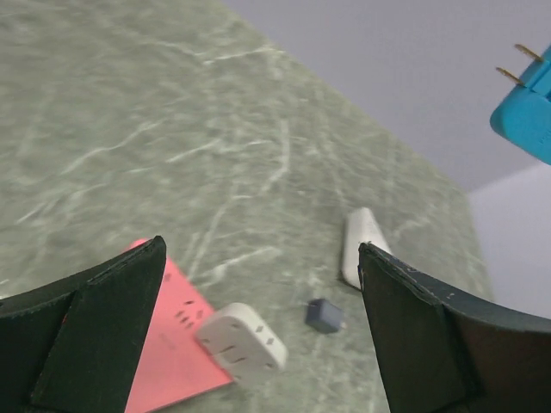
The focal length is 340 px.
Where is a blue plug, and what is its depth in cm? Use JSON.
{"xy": [528, 112], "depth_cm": 18.0}
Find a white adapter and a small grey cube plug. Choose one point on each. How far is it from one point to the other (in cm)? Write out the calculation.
White adapter: pixel (242, 337), depth: about 24.9 cm
Small grey cube plug: pixel (325, 317), depth: about 38.0 cm
Gap across the image: about 8.5 cm
Depth gap = 38.0 - 24.9 = 13.1 cm
Distance = sqrt(gap across the image^2 + depth gap^2) = sqrt(8.5^2 + 13.1^2) = 15.6 cm
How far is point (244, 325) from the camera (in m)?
0.243
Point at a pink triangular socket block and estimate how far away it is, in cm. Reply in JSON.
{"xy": [167, 348], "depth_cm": 25.2}
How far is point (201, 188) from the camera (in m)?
0.380
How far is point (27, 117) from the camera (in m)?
0.293
